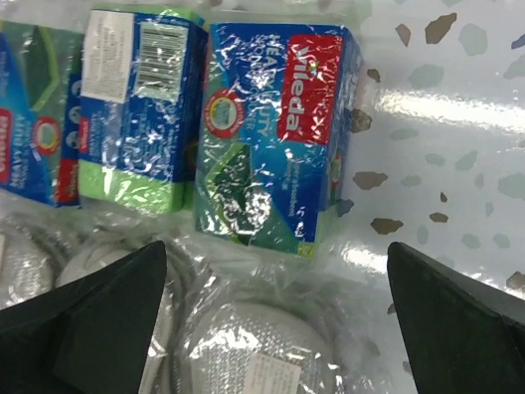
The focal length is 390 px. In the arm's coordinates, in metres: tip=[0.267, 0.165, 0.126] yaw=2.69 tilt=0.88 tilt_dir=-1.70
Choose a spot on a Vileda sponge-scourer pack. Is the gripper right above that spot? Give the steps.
Vileda sponge-scourer pack: pixel (281, 80)
Spot straight below the gripper: (314, 235)
Error right in the image ≈ -0.015 m
Error up in the image ≈ 0.077 m
Image right, in the arm's axes = (cos(yaw), sin(yaw)) = (cos(2.69), sin(2.69)) = (-0.900, 0.436)
Image up, in the arm's axes = (-sin(yaw), cos(yaw)) = (-0.436, -0.900)
Move = error right * image right + error up * image up = -0.015 * (-0.900, 0.436) + 0.077 * (-0.436, -0.900) = (-0.020, -0.076) m
New position = tip + move = (0.267, 0.165) + (-0.020, -0.076) = (0.247, 0.089) m
Distance to move = sqrt((-0.020)^2 + (-0.076)^2) = 0.079 m
Lined up (within 0.02 m)? 0.079 >= 0.02, so no
